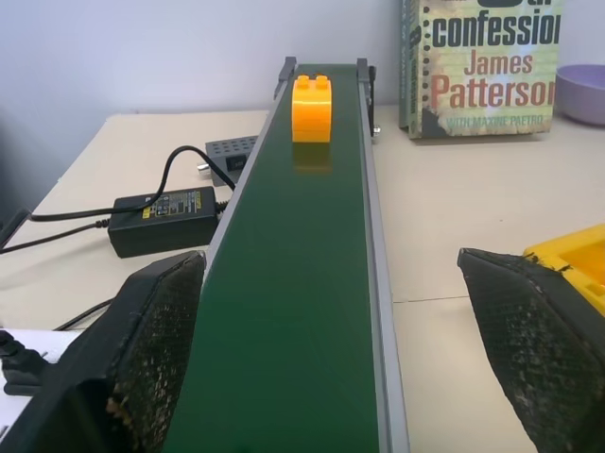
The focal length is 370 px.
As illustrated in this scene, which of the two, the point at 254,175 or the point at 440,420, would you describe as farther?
the point at 254,175

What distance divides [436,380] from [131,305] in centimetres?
20.2

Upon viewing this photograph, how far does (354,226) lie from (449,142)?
1.034ft

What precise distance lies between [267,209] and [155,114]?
42.1 centimetres

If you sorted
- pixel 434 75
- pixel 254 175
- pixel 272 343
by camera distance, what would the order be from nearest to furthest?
pixel 272 343, pixel 254 175, pixel 434 75

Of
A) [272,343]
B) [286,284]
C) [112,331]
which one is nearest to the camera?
[112,331]

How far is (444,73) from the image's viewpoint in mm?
440

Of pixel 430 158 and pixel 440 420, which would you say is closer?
pixel 440 420

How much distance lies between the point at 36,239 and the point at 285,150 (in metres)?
0.243

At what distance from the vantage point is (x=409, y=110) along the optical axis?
474 millimetres

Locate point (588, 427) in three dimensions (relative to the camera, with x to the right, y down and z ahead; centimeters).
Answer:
(4.7, 3.3, 6.0)

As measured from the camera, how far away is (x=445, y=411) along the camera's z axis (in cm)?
20.4

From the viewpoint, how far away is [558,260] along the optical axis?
0.603 ft

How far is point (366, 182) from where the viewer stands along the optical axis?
0.263 metres

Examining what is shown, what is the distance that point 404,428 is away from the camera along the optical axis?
0.418 ft

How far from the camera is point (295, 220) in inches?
8.97

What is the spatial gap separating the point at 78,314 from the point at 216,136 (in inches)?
12.01

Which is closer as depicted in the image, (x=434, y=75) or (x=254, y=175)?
(x=254, y=175)

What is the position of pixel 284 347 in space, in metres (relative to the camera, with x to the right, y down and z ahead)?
(-0.007, 0.050, 0.154)

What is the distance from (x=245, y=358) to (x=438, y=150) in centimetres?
38.9

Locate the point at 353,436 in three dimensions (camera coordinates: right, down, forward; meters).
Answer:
(0.017, 0.071, 0.125)

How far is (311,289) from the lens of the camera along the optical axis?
182 mm

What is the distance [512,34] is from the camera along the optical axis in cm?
43.5
